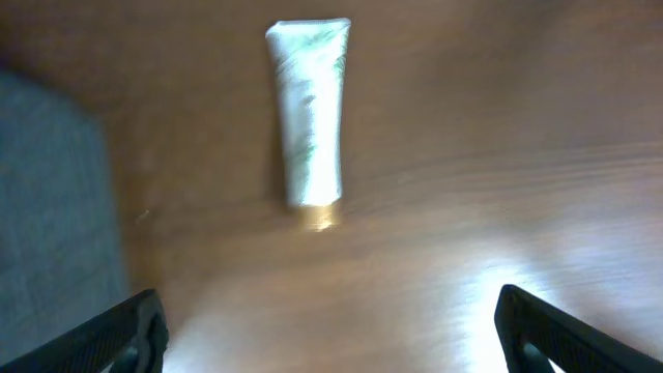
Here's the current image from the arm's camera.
[INFO] the tube at (307, 42) left-right relation to gripper: left
[INFO] fingertip plane to the tube at (307, 42) (inches): 12.0
